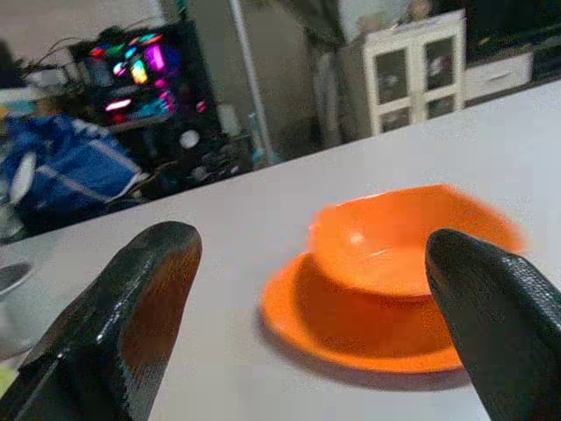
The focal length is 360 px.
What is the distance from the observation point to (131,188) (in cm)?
87.1

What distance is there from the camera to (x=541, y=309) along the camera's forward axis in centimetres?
6.2

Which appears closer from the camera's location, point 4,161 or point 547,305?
point 547,305

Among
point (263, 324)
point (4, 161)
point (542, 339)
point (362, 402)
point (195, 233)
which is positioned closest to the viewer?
point (542, 339)

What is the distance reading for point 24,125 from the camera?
0.807 m

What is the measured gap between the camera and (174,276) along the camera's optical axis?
0.083 metres

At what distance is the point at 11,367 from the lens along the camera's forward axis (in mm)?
354

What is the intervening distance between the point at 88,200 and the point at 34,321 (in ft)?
1.667

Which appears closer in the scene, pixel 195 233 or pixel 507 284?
pixel 507 284

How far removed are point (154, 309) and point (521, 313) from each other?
0.069 m

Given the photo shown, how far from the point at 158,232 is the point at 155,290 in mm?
18

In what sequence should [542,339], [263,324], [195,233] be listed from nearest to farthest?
[542,339] → [195,233] → [263,324]

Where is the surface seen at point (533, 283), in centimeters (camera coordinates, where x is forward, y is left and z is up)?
(6.7, -4.6, -1.4)

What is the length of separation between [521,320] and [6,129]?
3.363 feet

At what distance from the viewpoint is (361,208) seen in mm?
413

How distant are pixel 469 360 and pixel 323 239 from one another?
28.4 cm

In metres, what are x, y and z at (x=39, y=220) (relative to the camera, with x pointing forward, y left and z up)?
(0.823, 0.571, -0.024)

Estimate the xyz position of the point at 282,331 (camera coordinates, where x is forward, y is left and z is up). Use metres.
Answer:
(0.313, 0.002, -0.107)

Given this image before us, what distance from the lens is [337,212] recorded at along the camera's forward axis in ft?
1.326

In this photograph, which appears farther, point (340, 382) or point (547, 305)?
point (340, 382)

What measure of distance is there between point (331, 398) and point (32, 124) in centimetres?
88.9

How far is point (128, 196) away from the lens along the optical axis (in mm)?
866

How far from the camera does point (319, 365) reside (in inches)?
11.33
